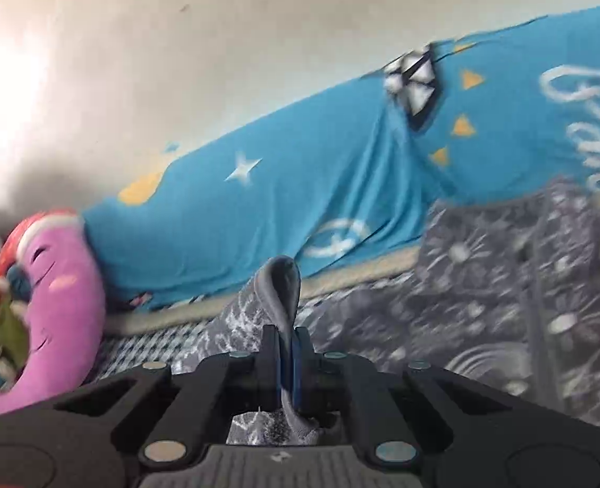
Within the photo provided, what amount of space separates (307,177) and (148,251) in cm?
26.1

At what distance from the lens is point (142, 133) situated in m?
0.544

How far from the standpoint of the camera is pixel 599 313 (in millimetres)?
196

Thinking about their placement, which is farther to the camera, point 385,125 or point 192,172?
point 192,172

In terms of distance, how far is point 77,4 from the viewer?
0.445 meters

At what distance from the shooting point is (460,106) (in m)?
0.320

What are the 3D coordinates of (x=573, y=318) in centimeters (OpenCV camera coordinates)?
(18.0, 4.8, 20.8)

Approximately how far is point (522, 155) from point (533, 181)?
2.6 cm

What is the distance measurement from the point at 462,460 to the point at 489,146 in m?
0.328

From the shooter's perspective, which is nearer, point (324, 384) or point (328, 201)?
point (324, 384)

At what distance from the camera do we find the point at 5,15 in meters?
0.475

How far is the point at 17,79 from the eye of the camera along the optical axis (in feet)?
1.795

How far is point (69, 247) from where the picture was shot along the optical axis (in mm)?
488

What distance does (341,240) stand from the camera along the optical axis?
1.321 ft

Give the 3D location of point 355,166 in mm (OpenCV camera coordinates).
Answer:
(55, -75, 376)

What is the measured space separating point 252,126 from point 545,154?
1.021 feet

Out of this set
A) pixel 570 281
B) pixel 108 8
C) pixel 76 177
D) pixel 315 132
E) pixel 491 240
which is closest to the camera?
pixel 570 281

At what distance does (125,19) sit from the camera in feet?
1.468

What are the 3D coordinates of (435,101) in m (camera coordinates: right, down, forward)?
(0.125, -0.130, 0.329)

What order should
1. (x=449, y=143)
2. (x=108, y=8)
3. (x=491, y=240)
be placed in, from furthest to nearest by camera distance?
1. (x=108, y=8)
2. (x=449, y=143)
3. (x=491, y=240)

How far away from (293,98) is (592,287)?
383 mm

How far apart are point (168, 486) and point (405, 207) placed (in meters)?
0.349

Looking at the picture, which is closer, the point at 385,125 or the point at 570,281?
the point at 570,281
